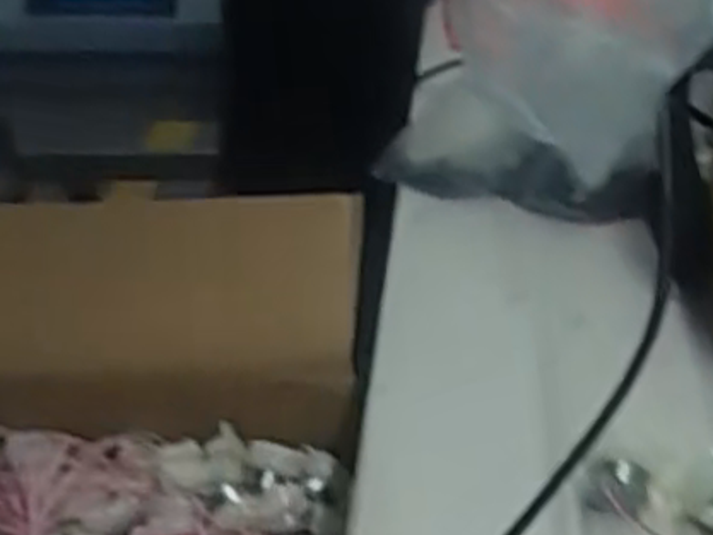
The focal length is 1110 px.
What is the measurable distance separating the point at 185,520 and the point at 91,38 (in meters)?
1.066

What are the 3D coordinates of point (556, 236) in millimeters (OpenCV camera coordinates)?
(122, -19, 667)

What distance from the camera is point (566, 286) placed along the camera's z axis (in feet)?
1.981

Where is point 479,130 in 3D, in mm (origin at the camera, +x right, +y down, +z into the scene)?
(82, -91, 731)

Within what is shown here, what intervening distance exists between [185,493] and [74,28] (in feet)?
3.478

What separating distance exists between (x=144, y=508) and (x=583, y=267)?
0.871 feet

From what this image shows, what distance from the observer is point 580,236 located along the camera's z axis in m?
0.662

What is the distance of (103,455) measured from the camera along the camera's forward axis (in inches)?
25.74

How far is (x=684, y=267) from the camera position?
1.968ft

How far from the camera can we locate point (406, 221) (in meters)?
0.684

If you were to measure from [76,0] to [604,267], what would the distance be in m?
1.090

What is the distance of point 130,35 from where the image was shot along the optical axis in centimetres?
151.9

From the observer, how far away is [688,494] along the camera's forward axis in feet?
1.434

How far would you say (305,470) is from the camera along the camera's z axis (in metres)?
0.643

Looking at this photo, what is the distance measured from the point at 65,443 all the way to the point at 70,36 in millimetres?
980

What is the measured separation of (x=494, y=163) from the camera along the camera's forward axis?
720mm

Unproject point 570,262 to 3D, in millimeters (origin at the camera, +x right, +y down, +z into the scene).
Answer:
(122, -3, 624)

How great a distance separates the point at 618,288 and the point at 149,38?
105.1 centimetres
